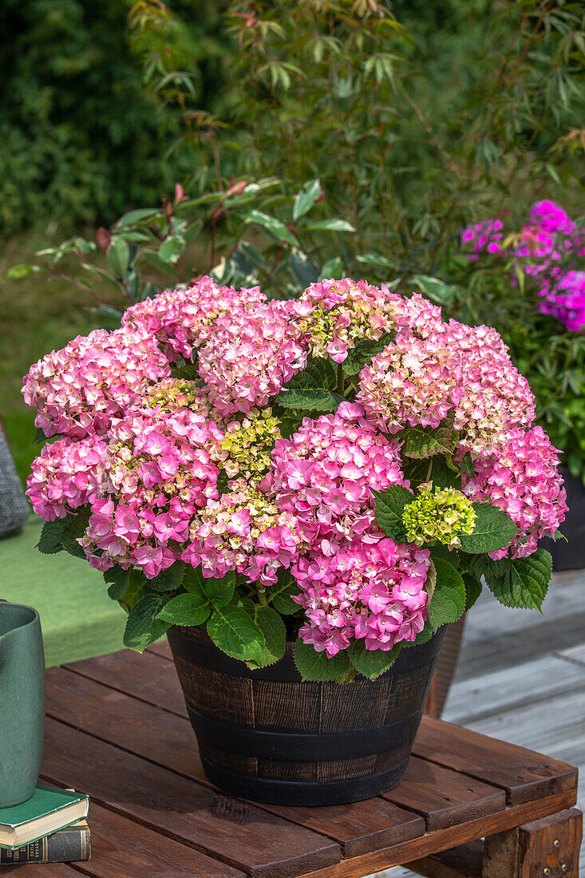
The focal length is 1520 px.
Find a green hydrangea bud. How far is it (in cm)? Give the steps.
Location: (438, 517)
Endpoints: (404, 524), (474, 511)
Size in the image = √((474 - 404)² + (524 - 511)²) = 71 px
True size ≈ 8.3 cm
Distance from the camera = focal length · true size / size in the image = 1520 · 8.3 / 71 = 177.7 cm
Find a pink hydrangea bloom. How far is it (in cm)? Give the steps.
Location: (332, 476)
Endpoints: (300, 541), (364, 413)
Size in the image = √((364 - 300)² + (541 - 413)²) = 143 px
True size ≈ 16.8 cm
Distance from the camera = focal length · true size / size in the image = 1520 · 16.8 / 143 = 178.6 cm
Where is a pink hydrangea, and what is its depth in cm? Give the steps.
Location: (152, 489)
Endpoints: (106, 568), (187, 410)
Size in the image = √((187 - 106)² + (568 - 410)²) = 178 px
True size ≈ 21.2 cm
Distance from the camera = focal length · true size / size in the image = 1520 · 21.2 / 178 = 181.0 cm
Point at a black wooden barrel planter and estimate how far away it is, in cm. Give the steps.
Location: (302, 722)
Endpoints: (189, 712), (416, 733)
Size in the image = √((416 - 189)² + (733 - 712)²) = 228 px
True size ≈ 29.0 cm
Distance from the camera = focal length · true size / size in the image = 1520 · 29.0 / 228 = 193.3 cm
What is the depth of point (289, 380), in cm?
189.6
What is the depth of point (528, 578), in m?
1.944
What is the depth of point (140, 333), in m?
1.944
